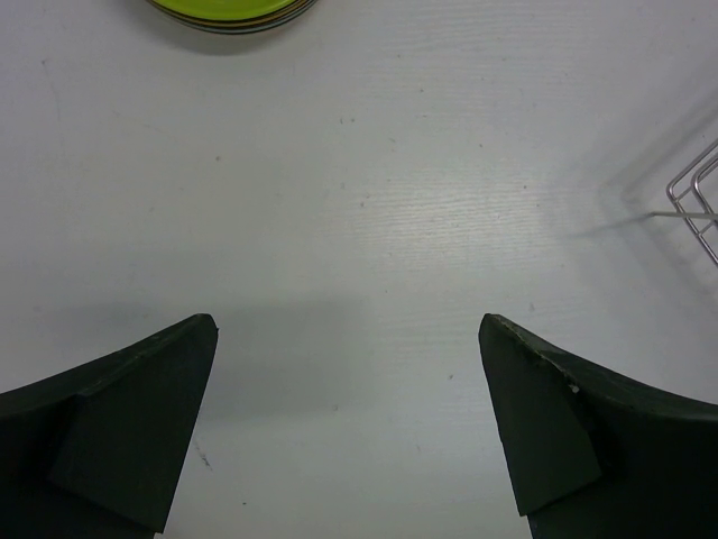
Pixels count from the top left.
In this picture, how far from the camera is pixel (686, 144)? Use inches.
12.6 inches
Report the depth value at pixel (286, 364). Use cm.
30.2 centimeters
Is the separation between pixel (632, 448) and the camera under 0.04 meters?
no
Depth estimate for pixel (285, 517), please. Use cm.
30.7 centimeters
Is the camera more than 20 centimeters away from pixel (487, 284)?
yes
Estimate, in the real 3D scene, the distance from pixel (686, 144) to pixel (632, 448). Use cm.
34.7 centimeters
